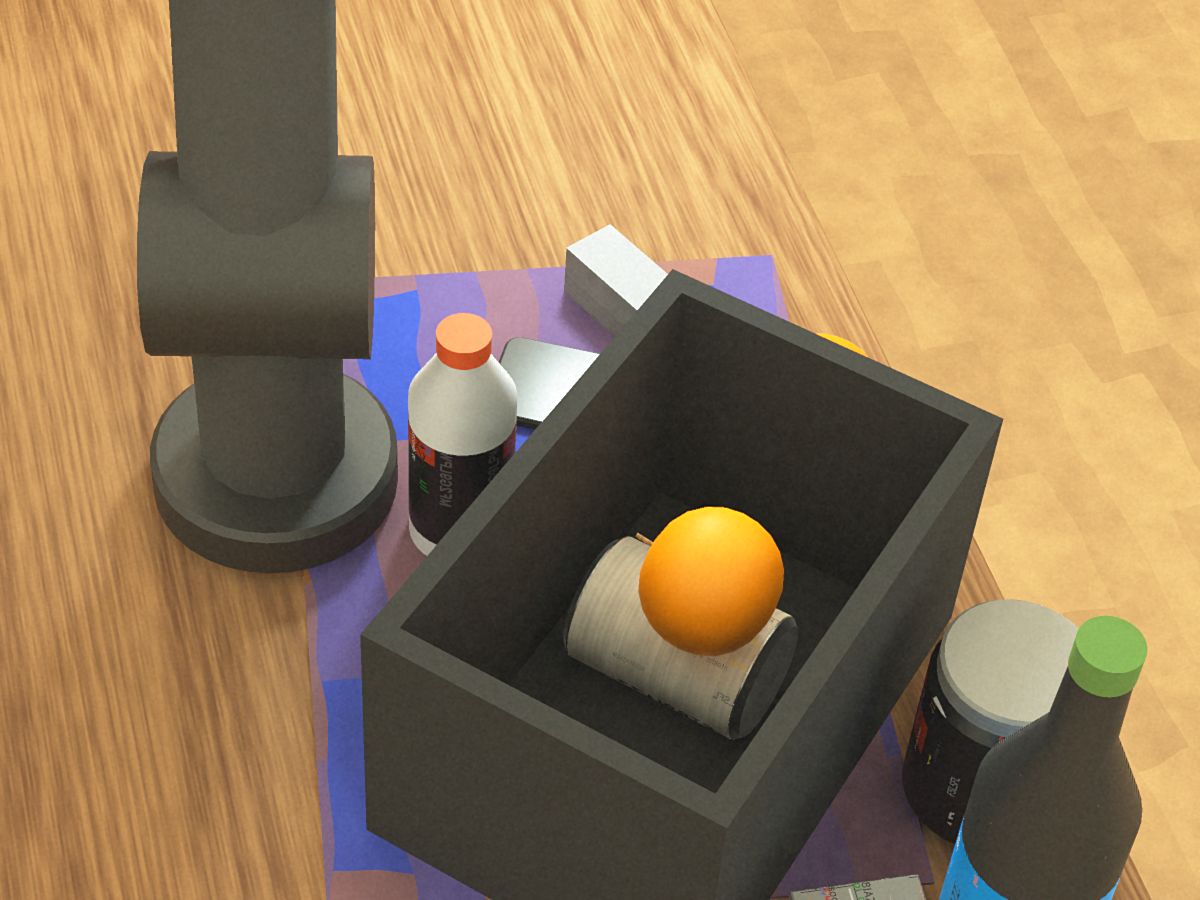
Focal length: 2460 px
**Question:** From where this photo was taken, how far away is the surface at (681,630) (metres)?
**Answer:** 1.25

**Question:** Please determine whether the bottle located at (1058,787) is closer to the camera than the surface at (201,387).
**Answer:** Yes.

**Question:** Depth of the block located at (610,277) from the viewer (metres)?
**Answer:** 1.53

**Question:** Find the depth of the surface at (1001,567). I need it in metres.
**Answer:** 2.47

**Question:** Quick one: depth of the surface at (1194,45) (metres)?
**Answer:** 3.04

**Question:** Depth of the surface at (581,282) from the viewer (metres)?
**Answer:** 1.55

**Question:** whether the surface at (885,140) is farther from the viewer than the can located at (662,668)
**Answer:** Yes.

